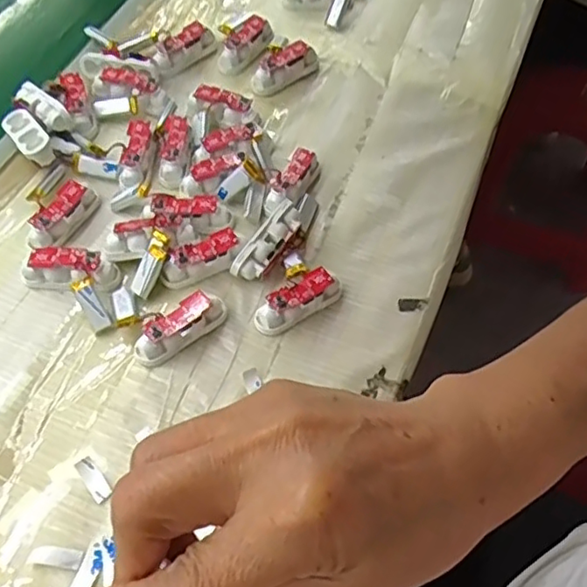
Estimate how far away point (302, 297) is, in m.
0.388
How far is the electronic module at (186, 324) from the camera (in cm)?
38.5
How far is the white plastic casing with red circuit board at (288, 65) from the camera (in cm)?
50.8
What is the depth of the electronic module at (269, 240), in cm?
41.4
